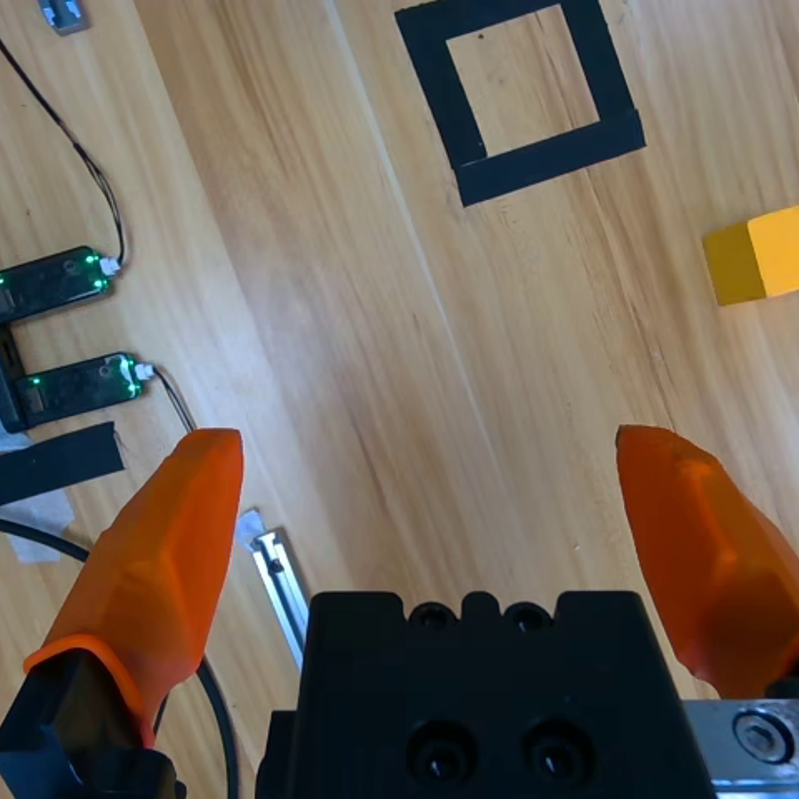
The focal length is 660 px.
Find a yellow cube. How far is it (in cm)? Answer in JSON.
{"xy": [778, 253], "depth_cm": 30.6}
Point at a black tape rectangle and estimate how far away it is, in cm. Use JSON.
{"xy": [70, 458], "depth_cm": 31.9}
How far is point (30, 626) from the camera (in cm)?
32.1
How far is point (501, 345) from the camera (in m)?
0.337
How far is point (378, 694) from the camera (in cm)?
7.0
